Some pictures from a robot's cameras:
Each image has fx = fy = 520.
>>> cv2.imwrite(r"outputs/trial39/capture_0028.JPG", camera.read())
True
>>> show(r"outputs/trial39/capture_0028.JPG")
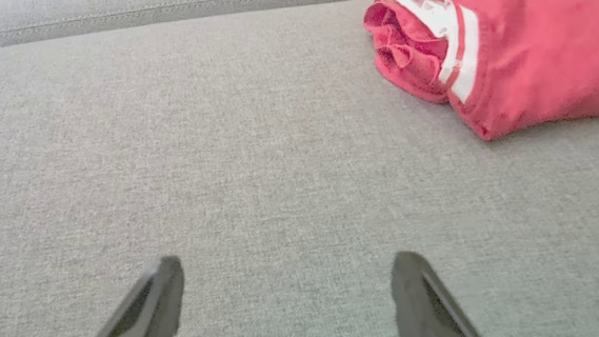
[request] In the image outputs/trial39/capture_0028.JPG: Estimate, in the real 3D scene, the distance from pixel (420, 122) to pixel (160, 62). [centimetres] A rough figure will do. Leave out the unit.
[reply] 17
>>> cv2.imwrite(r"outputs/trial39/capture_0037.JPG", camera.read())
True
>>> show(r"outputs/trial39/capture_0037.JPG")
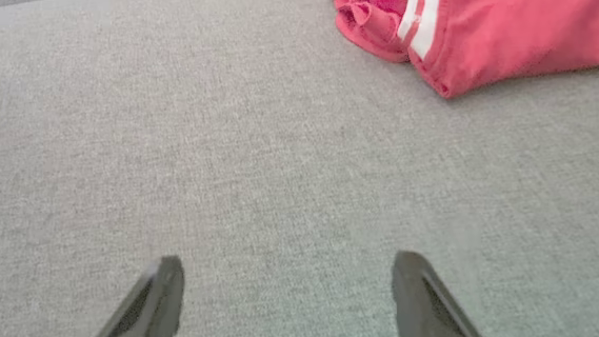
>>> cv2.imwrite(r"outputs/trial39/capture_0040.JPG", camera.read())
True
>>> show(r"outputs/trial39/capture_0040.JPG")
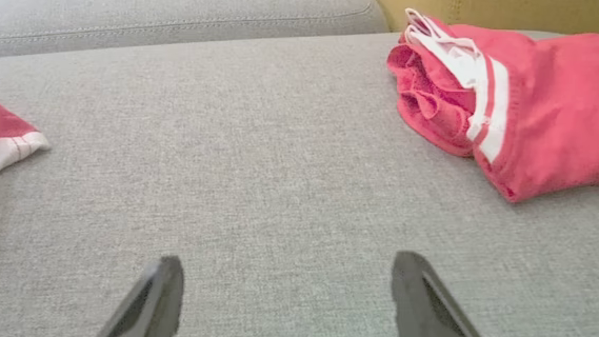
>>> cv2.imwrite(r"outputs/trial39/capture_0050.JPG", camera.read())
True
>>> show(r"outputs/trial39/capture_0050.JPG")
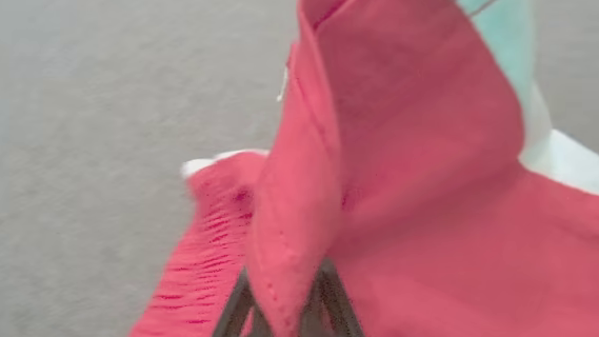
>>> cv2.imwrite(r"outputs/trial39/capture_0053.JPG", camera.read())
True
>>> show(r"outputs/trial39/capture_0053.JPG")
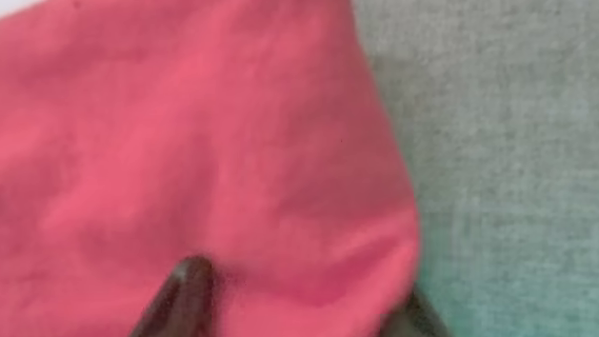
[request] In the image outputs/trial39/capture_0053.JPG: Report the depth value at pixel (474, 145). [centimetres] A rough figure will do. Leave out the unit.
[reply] 11
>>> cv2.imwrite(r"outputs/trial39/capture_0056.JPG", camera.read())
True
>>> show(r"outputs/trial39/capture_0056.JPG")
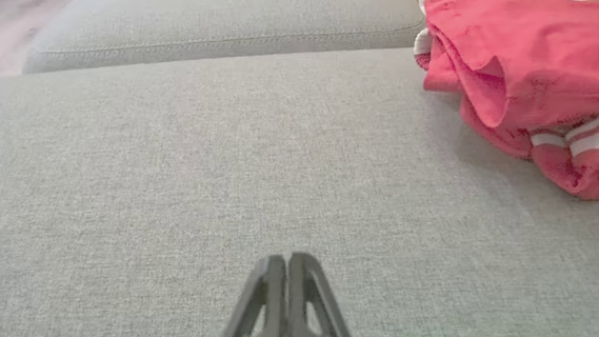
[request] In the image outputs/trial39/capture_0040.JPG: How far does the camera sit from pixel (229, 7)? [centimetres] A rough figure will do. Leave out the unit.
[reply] 64
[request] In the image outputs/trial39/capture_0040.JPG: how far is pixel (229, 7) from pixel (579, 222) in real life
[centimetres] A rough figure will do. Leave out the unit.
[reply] 51
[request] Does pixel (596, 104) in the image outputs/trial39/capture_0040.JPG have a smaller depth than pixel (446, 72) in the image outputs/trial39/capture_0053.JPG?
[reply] Nope.
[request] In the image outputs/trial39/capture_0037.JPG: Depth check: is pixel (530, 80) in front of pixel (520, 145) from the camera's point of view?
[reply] Nope.
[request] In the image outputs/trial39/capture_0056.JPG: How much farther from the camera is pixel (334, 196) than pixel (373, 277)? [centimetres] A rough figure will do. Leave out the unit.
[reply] 4
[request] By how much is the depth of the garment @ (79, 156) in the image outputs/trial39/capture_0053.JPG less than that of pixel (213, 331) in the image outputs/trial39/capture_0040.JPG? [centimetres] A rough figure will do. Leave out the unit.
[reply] 7
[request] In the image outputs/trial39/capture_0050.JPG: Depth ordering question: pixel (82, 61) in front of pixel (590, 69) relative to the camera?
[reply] Nope.
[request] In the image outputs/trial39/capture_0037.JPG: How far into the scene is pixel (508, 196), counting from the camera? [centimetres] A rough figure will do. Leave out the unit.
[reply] 20
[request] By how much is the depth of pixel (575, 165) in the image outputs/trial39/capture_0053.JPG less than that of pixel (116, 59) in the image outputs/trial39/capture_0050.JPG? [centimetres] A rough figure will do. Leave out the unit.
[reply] 20
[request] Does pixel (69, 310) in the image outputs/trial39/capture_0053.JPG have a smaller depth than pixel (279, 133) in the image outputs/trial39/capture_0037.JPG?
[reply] Yep.
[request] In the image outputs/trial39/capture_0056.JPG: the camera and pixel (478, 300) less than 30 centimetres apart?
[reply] Yep.
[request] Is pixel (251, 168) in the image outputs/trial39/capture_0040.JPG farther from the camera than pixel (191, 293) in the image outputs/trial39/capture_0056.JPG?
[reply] Yep.
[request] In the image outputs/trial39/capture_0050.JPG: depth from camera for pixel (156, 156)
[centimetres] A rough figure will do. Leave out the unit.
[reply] 24
